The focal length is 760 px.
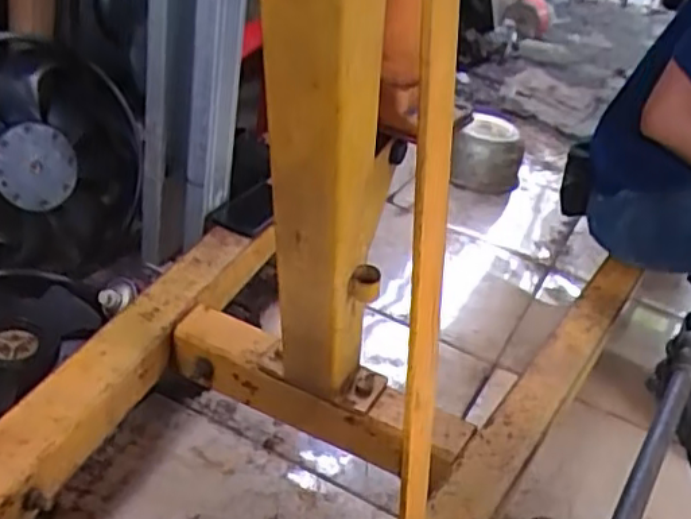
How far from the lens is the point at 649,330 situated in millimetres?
1491

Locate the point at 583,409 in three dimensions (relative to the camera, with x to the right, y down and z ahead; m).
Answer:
(0.382, 0.239, 1.181)

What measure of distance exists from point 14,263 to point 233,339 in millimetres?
390

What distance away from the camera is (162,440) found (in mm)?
967

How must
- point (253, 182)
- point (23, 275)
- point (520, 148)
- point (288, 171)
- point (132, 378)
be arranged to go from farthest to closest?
point (520, 148)
point (253, 182)
point (23, 275)
point (132, 378)
point (288, 171)

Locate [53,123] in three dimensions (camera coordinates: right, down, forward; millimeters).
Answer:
(-391, -180, 1076)

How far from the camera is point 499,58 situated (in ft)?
6.095

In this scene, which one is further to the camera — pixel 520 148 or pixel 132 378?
pixel 520 148

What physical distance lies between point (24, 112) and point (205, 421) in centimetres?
47.4

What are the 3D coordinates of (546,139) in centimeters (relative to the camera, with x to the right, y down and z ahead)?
(46.9, -27.8, 177.4)

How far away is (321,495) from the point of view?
954 mm

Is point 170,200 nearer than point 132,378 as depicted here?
No

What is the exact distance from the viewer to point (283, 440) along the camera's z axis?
3.315 feet

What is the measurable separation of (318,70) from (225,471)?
582mm

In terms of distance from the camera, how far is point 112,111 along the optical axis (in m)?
1.123

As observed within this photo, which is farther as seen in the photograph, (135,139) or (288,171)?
(135,139)

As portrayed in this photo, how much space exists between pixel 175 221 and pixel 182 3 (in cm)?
30.1

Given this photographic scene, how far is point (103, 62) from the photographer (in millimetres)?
1120

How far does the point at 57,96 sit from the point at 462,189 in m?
0.793

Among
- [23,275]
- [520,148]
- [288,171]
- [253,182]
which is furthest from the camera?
[520,148]

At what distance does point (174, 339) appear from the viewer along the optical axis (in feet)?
3.003

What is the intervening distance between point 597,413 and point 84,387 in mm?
772

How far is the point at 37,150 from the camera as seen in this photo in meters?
1.059
